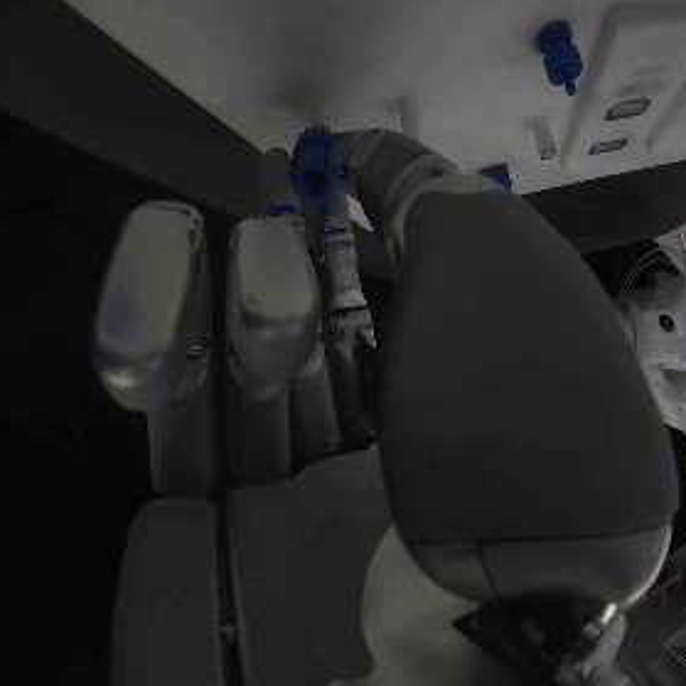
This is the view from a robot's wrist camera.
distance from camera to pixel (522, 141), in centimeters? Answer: Pixel (522, 141) sits about 15.2 cm away.
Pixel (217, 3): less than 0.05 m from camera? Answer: No
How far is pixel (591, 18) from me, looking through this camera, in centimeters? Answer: Close to 7.0 cm.
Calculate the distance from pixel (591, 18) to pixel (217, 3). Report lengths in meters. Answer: Roughly 0.129 m.
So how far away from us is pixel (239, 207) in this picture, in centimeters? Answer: It's roughly 22.5 cm from the lens.
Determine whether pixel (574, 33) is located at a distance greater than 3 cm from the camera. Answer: Yes
